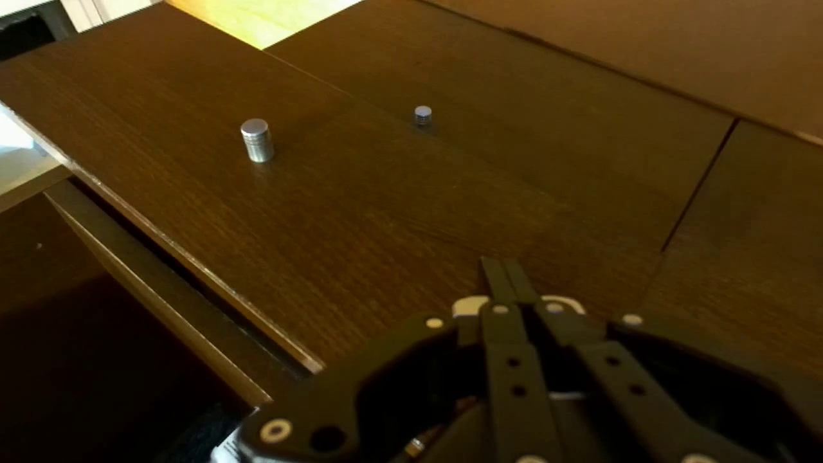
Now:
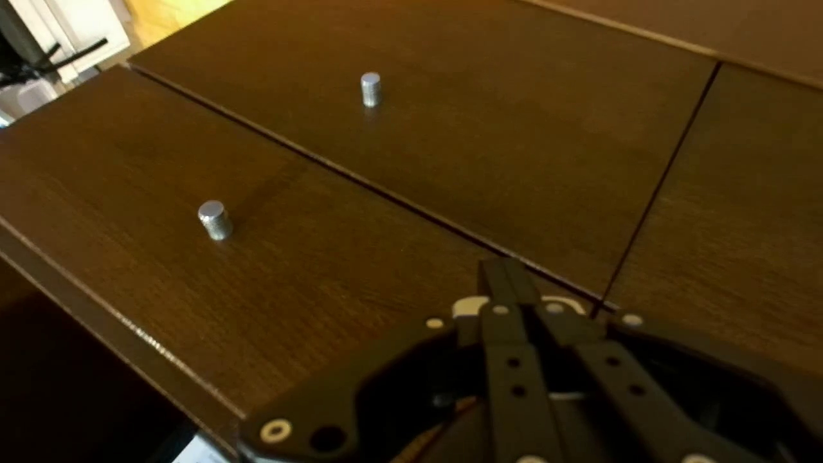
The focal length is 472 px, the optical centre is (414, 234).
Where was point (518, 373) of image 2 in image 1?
on the gripper
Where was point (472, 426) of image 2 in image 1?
on the gripper
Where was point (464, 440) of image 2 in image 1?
on the gripper
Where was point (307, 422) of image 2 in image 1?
on the gripper
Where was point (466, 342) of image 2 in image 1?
on the gripper
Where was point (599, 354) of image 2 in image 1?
on the gripper
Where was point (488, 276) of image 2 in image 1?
on the gripper
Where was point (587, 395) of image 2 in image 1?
on the gripper
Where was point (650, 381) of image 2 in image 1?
on the gripper
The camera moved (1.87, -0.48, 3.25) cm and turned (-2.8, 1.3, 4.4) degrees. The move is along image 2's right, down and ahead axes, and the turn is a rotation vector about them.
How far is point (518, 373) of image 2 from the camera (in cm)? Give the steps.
Match in image 1: it moves with the camera, so can't triangulate
Depth by eye ~ 9.3 cm
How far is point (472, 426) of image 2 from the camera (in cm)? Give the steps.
Match in image 1: it moves with the camera, so can't triangulate
Depth by eye ~ 8.8 cm
